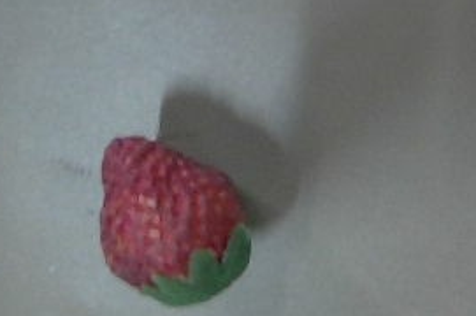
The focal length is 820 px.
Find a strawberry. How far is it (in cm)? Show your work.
Position in the image: (176, 243)
Edges: (175, 151), (175, 304)
Size in the image = 304 − 151 = 153 px
Physical size ≈ 3.4 cm
Depth = focal length × physical size ÷ size in the image = 820 × 3.4 ÷ 153 = 18.2 cm
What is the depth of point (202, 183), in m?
0.18
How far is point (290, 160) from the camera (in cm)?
18.5
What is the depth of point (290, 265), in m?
0.19
